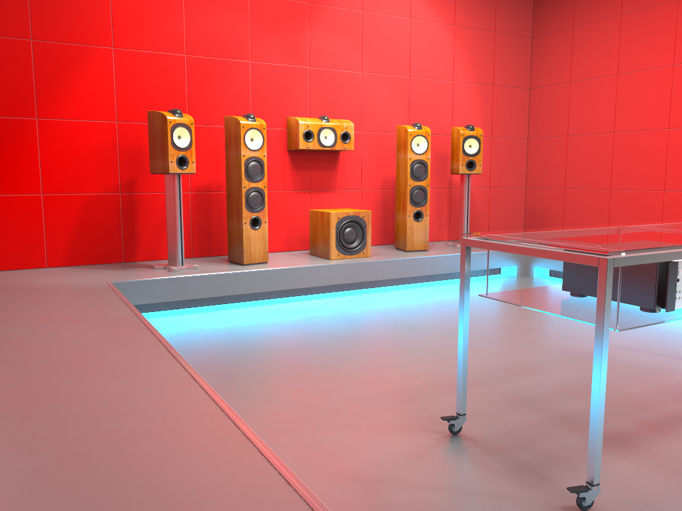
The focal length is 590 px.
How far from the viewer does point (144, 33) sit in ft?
13.7

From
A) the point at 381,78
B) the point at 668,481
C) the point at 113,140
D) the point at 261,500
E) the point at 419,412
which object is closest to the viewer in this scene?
the point at 261,500

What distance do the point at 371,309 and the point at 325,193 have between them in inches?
57.5

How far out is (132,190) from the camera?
4.25m

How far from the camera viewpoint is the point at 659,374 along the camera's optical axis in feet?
8.60

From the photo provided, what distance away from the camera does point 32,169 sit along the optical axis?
3.92 meters

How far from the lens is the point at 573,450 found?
1900 millimetres

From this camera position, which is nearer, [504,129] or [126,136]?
[126,136]

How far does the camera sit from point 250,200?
410cm

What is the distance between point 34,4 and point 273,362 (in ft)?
9.49

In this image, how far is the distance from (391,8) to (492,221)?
228 centimetres

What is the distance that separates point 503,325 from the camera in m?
3.48

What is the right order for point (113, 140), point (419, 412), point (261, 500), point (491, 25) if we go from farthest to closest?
1. point (491, 25)
2. point (113, 140)
3. point (419, 412)
4. point (261, 500)

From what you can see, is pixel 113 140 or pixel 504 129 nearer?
pixel 113 140

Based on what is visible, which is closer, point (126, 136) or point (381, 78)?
point (126, 136)

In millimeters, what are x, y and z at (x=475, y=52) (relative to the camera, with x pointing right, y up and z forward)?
(1274, 1925, 5605)

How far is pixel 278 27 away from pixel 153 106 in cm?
118

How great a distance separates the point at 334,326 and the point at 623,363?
1.53 m

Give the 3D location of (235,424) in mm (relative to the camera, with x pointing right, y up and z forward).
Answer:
(-268, -431, 1501)

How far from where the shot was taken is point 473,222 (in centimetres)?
585

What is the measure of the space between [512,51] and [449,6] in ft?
2.83

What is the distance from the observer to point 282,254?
15.5 ft

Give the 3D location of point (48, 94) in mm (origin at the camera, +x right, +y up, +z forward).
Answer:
(-1941, 1071, 3916)
